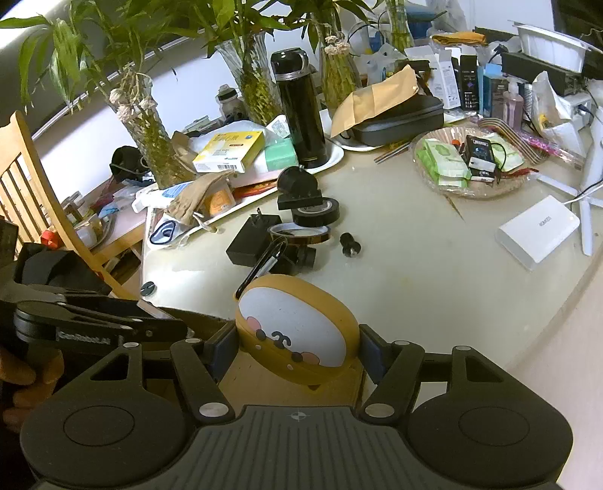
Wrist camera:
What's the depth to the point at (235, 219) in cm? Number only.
49
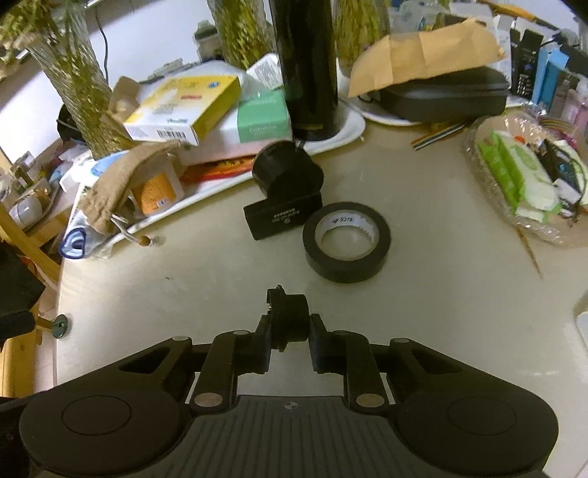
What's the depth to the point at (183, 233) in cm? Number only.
27
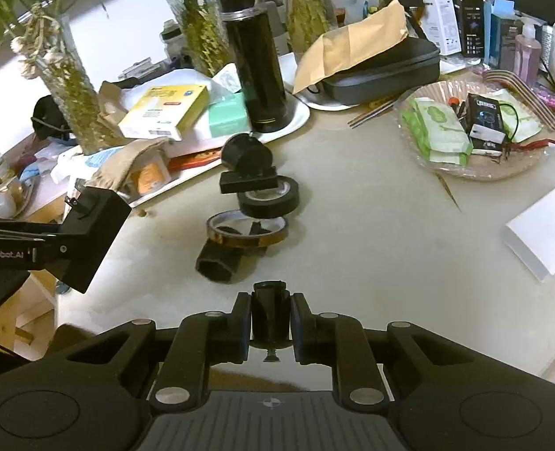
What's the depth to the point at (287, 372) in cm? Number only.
27
